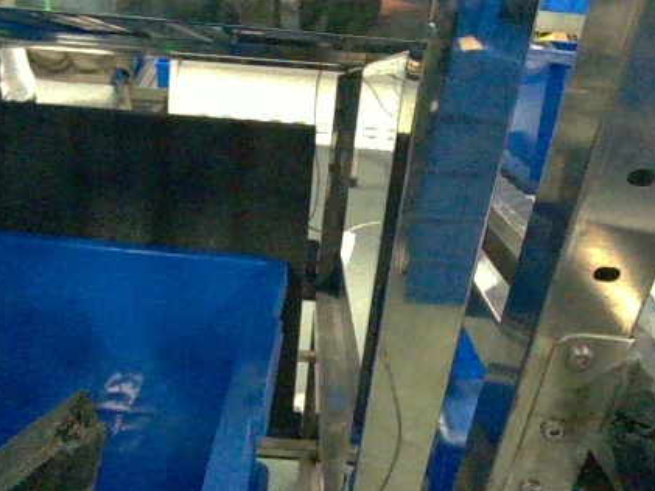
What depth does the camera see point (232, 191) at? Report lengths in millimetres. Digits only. 521
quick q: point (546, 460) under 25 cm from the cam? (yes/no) no
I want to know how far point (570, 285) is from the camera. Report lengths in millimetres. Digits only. 306
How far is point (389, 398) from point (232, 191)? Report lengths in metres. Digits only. 0.274
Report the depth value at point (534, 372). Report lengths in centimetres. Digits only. 33.1
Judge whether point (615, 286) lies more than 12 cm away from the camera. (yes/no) yes
